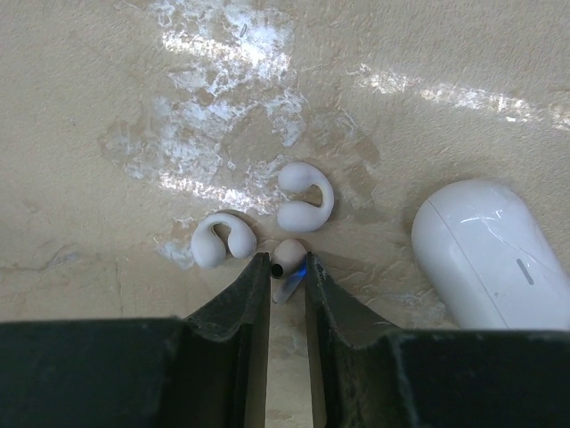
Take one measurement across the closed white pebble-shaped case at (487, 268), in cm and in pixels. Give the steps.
Actual size ≈ 3.8 cm
Opposite edges: (440, 296), (543, 236)
Size in pixels = sqrt((543 - 440)^2 + (296 - 236)^2) = 119 px
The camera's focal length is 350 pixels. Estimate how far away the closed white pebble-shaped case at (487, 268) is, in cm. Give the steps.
Depth = focal length * actual size / size in pixels = 350 * 3.8 / 119 = 11.2 cm
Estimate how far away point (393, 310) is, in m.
0.150
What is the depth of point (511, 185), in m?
0.128
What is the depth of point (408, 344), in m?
0.032
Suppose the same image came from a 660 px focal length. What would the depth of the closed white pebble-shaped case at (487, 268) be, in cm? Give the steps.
Depth = focal length * actual size / size in pixels = 660 * 3.8 / 119 = 21.1 cm
